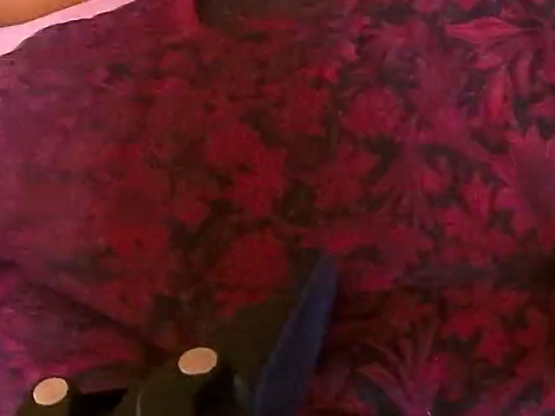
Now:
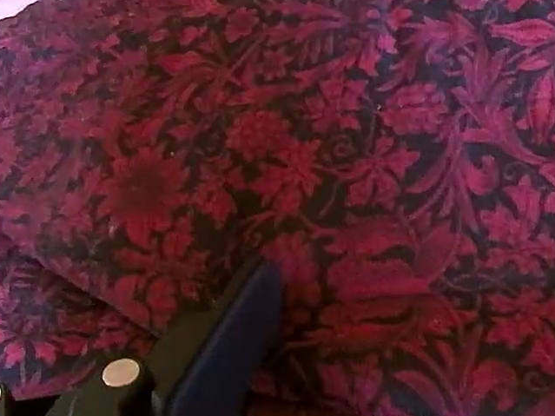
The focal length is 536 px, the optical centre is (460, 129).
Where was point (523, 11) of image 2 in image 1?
[477, 10]
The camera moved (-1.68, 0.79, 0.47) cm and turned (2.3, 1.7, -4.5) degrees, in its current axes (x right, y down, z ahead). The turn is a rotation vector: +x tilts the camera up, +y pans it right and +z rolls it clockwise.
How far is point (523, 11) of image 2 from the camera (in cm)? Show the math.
Same point in image 1: (477, 10)
Lens distortion: small
With the camera's turn undone = (477, 10) rotated by (-2.3, -1.7, 4.5) degrees = (469, 34)
Shift in x = 469 - 523 = -54 px
Pixels from centre = 469 - 460 = 9 px
Depth = (focal length × move right - pixels from centre × move ahead) / shift = (536 × (-1.68) - 9 × 0.47) / (-54) = (-900.48 - 4.23) / (-54) = -904.71 / (-54) = 16.8 cm
